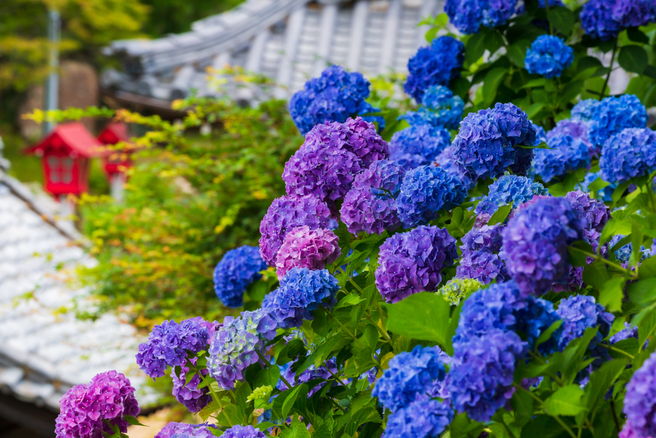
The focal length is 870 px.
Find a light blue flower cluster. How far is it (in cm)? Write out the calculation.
Location: (330, 99)
Opposite edges: (290, 114), (369, 83)
Span in pixels = √((369 − 290)² + (114 − 83)²) = 85 px
Actual span ≈ 17.7 cm
Distance from the camera = focal length × actual span ÷ span in pixels = 870 × 17.7 ÷ 85 = 181.2 cm
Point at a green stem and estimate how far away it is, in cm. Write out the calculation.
Location: (609, 71)
Opposite edges: (600, 100), (617, 38)
Span in pixels = √((617 − 600)² + (100 − 38)²) = 64 px
Actual span ≈ 14.4 cm
Distance from the camera = focal length × actual span ÷ span in pixels = 870 × 14.4 ÷ 64 = 195.8 cm
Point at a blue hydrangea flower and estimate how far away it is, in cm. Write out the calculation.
Location: (541, 244)
Opposite edges: (521, 292), (560, 197)
Span in pixels = √((560 − 521)² + (292 − 197)²) = 103 px
Actual span ≈ 13.1 cm
Distance from the camera = focal length × actual span ÷ span in pixels = 870 × 13.1 ÷ 103 = 110.7 cm
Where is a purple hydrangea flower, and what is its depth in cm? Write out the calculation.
Location: (332, 159)
Opposite edges: (287, 189), (375, 133)
Span in pixels = √((375 − 287)² + (189 − 133)²) = 104 px
Actual span ≈ 17.5 cm
Distance from the camera = focal length × actual span ÷ span in pixels = 870 × 17.5 ÷ 104 = 146.4 cm
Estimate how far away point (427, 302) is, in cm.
118.5
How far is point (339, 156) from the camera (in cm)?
144.2
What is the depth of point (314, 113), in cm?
181.3
